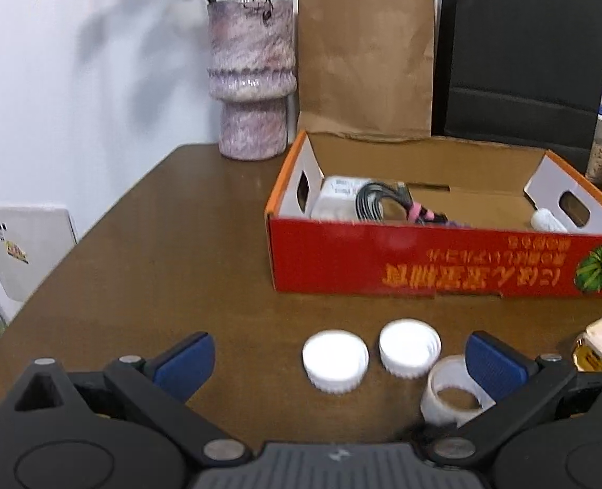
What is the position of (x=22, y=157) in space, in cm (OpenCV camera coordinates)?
(-68.4, -20.4, 76.3)

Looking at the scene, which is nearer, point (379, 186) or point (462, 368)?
point (462, 368)

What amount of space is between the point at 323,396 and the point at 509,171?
400 mm

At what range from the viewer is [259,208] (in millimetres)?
456

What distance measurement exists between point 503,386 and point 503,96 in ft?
1.670

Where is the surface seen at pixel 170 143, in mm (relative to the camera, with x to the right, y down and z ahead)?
(-254, -192, 709)

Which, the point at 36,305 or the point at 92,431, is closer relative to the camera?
the point at 92,431

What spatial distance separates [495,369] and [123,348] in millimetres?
257

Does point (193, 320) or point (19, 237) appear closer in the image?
point (193, 320)

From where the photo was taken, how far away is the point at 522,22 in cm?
42.0

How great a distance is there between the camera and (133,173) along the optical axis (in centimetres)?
75.3

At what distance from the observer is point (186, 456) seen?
6.1 cm

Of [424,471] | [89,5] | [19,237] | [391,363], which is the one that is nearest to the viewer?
[424,471]

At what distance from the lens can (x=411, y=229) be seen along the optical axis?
0.273m

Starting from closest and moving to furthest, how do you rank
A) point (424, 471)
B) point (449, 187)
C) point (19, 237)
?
point (424, 471), point (449, 187), point (19, 237)

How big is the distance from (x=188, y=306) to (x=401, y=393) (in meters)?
0.180

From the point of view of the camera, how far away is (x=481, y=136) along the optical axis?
51.6 cm

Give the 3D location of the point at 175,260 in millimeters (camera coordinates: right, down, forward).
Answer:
(-122, 16, 367)

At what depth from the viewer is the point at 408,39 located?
505 mm

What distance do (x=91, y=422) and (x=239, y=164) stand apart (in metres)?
0.538

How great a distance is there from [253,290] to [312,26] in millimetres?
426

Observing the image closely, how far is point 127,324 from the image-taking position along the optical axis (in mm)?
292

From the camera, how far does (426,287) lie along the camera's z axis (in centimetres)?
30.4
